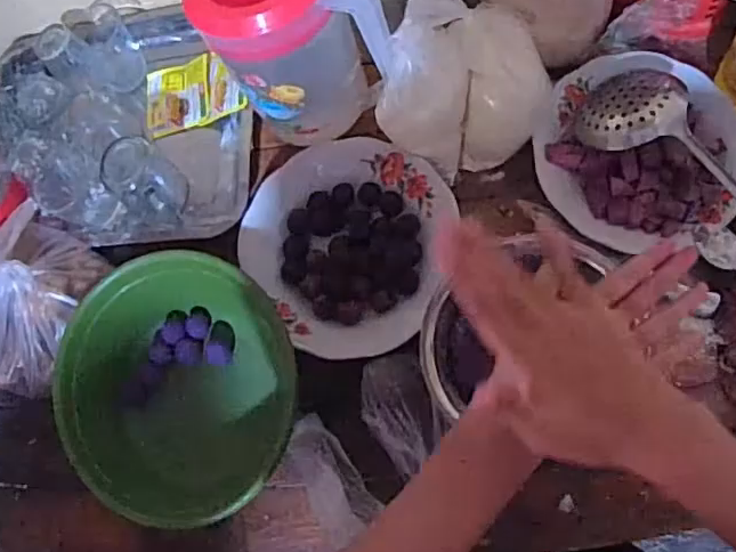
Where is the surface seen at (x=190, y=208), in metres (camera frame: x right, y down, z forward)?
(-0.187, -0.067, 0.718)

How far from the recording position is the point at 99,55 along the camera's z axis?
0.75m

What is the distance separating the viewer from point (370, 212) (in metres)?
0.68

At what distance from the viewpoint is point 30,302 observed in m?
0.64

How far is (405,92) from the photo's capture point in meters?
0.59

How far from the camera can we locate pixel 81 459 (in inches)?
23.04

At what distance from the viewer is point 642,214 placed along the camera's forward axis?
23.68 inches

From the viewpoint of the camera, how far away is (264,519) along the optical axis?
61.4cm

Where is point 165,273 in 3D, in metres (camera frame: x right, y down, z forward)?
(-0.200, 0.000, 0.670)

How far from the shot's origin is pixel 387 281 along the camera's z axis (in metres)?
0.65

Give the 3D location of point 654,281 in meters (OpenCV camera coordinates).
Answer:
(0.175, 0.005, 0.408)

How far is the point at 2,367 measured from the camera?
2.182ft
